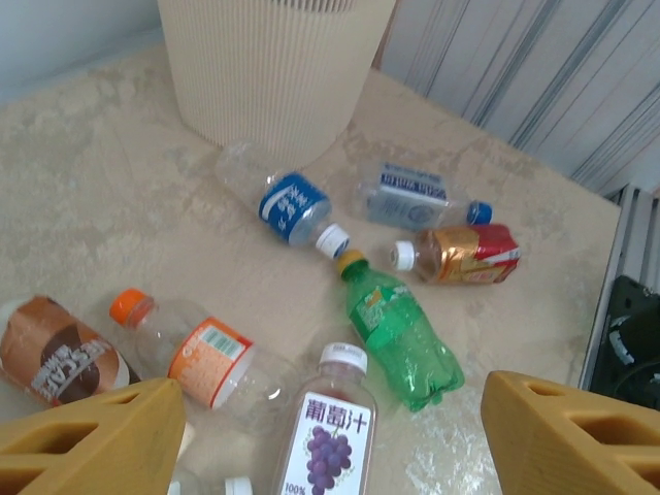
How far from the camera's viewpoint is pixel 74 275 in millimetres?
367

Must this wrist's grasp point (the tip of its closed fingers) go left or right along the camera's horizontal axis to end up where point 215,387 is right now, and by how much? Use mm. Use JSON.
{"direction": "left", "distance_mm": 80}

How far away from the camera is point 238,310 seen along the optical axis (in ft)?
1.244

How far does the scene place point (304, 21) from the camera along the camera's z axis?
342 millimetres

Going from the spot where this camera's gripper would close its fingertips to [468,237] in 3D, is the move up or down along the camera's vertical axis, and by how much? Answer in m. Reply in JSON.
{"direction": "up", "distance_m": 0.042}

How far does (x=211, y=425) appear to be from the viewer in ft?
1.041

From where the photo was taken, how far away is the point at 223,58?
39.4 centimetres

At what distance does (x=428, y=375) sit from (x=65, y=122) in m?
0.490

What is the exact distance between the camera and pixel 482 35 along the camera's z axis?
24.40 inches

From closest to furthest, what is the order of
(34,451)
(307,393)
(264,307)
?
(34,451), (307,393), (264,307)

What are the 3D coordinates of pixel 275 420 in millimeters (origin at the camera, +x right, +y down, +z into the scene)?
(-40, 140, 319)

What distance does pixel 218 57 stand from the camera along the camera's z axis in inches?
15.61

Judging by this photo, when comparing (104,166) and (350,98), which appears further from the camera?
(350,98)

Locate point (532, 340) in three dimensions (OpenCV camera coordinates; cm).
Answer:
(22.0, 10.2, 42.4)

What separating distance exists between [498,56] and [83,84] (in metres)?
0.603

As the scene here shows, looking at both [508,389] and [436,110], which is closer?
[508,389]

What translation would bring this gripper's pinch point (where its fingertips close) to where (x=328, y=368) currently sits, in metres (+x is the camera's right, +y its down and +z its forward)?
(0.001, 0.068, 0.238)

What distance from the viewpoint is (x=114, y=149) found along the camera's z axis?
466mm

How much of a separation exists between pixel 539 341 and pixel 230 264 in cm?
33.5

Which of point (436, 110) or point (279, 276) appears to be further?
point (436, 110)

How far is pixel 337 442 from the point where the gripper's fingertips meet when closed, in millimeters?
225

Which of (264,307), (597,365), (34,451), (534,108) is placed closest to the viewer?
(34,451)

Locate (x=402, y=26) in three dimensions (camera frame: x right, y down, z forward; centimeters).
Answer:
(13.1, -37.2, 68.0)

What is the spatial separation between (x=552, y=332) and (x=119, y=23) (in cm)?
75.6

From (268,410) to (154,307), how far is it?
0.124m

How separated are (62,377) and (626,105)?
73.7 centimetres

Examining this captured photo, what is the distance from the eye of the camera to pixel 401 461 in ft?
1.083
